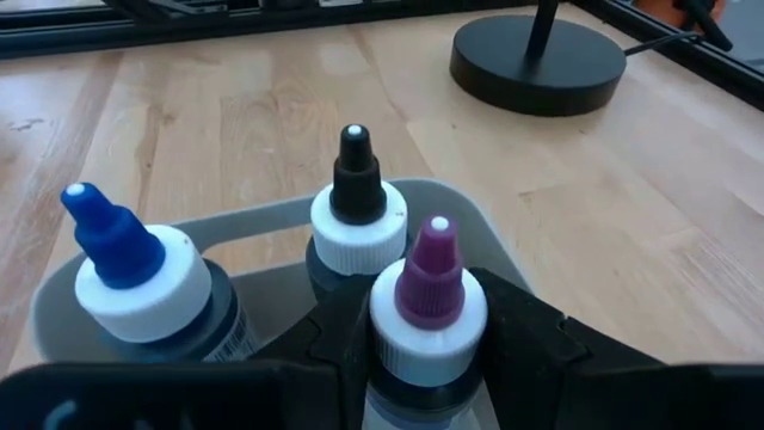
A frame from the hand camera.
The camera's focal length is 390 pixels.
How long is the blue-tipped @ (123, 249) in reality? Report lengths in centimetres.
2.5 cm.
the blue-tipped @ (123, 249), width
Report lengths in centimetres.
1.2 cm.
